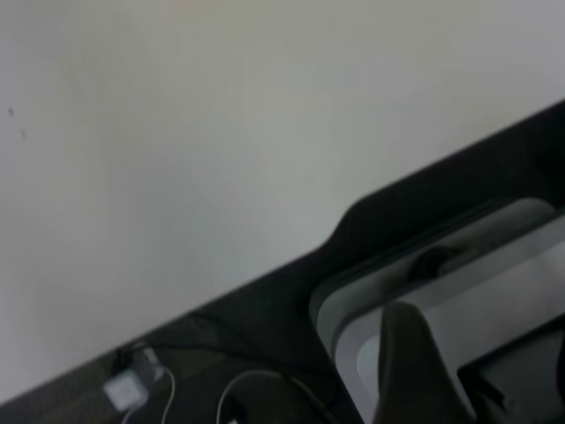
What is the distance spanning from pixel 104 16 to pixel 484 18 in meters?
0.350

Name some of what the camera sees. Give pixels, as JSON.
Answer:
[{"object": "grey-white housing", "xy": [494, 283]}]

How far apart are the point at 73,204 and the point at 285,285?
100.2 centimetres

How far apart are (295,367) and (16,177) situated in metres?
1.120

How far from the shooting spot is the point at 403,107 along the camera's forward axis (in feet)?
1.694

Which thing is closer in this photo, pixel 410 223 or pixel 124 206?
pixel 124 206

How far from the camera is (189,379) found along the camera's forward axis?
1452 millimetres

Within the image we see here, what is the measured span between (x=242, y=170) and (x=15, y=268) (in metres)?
0.222

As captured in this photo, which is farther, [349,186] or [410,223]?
[410,223]

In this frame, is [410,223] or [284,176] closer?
[284,176]

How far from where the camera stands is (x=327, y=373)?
1492 millimetres

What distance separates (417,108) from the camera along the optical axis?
51.8 cm

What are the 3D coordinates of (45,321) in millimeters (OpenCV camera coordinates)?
(-222, 95, 498)

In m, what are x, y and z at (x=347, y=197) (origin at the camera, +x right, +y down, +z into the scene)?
(0.057, -0.020, 0.518)

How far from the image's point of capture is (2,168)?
0.485m

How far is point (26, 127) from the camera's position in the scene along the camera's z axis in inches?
19.10

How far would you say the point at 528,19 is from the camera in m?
0.520

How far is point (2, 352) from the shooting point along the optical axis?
0.497 meters
